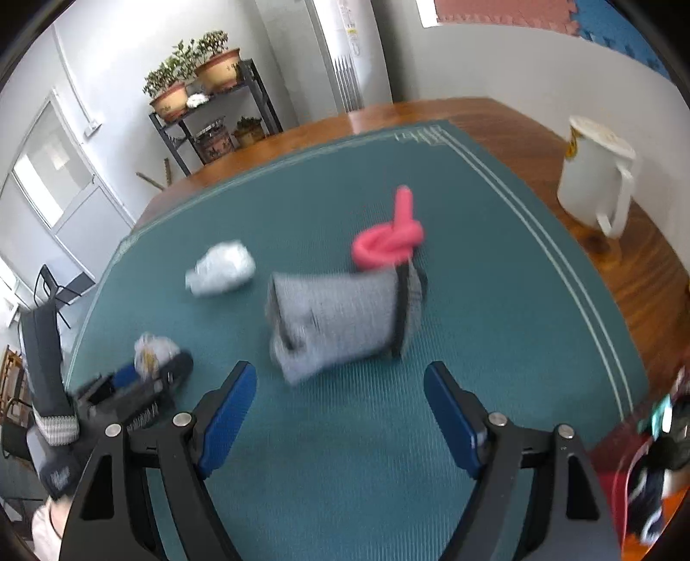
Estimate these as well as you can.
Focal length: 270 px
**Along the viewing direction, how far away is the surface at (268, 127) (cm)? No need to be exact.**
I'd say 113 centimeters.

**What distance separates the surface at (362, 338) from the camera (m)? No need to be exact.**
Its depth is about 0.14 meters.

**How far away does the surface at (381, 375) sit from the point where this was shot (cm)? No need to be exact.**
Roughly 16 centimeters.

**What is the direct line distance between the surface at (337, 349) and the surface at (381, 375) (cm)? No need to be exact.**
5 centimeters or so.

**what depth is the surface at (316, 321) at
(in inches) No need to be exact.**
Depth: 5 inches.

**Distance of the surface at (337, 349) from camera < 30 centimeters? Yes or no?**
Yes.

